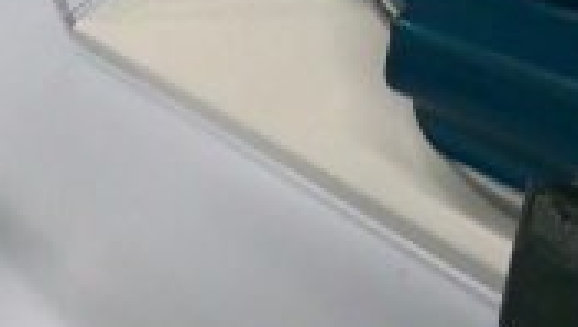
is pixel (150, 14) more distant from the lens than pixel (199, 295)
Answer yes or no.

Yes

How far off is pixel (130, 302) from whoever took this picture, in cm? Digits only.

21.7

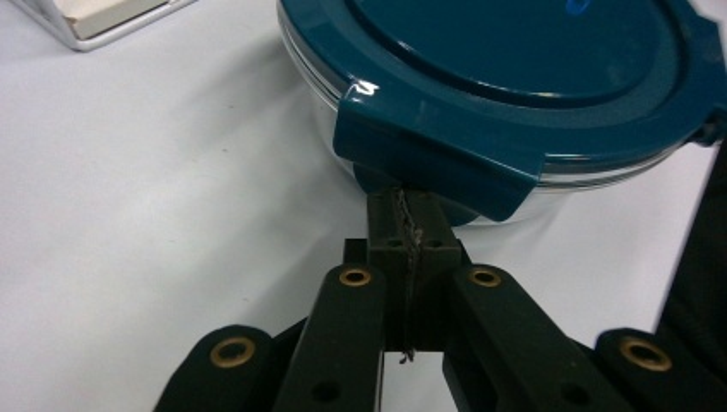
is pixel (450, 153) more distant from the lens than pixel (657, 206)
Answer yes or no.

No

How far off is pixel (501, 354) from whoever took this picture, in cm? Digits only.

5.4

